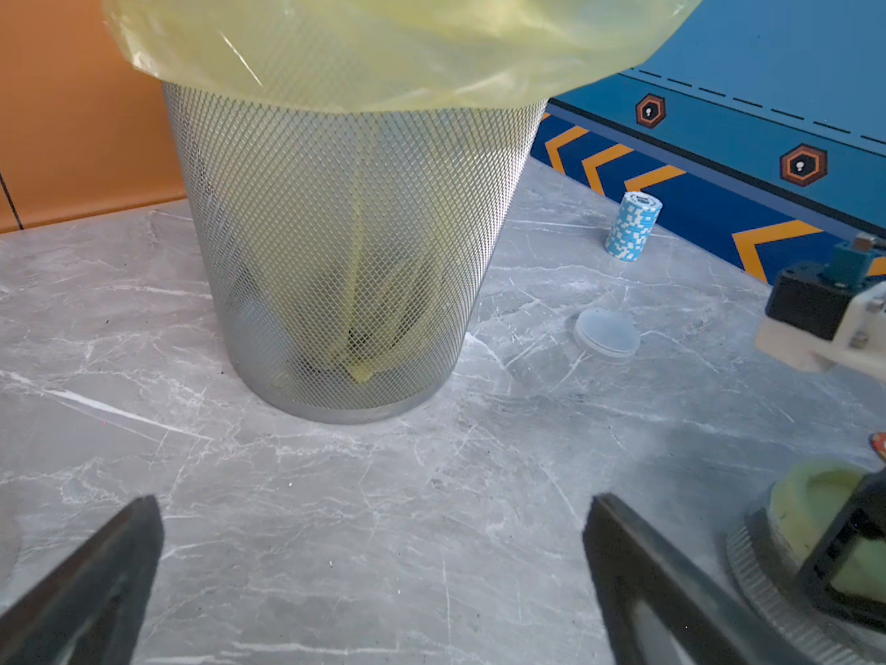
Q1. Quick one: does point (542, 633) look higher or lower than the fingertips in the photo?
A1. lower

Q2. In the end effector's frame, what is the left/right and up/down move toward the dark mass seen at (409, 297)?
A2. right by 0.8 in / down by 1.9 in

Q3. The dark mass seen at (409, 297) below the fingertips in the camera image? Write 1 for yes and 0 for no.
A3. 0

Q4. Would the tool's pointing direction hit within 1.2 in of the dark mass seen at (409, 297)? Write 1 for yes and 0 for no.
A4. 0

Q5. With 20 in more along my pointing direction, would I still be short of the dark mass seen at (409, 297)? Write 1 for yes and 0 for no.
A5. 0

